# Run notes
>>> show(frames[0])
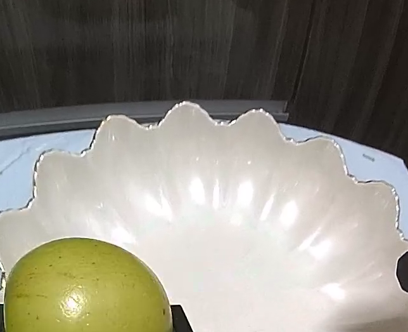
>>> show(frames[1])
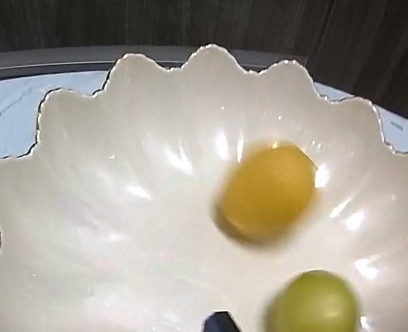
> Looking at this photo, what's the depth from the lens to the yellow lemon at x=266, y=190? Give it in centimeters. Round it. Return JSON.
{"result_cm": 22}
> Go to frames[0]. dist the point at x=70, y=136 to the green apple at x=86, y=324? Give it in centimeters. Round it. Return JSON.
{"result_cm": 32}
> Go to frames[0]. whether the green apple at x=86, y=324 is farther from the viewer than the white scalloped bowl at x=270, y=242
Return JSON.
{"result": false}
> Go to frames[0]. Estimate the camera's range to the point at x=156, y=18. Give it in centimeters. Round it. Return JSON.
{"result_cm": 46}
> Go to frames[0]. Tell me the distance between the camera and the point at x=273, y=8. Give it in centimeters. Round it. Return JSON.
{"result_cm": 49}
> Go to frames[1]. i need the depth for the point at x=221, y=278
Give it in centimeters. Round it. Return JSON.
{"result_cm": 22}
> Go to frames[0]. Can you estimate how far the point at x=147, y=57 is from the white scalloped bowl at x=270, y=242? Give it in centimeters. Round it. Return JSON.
{"result_cm": 30}
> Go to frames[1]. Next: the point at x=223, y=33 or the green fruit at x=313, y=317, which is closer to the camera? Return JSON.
{"result": "green fruit at x=313, y=317"}
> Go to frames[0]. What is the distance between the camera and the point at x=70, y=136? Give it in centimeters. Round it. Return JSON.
{"result_cm": 37}
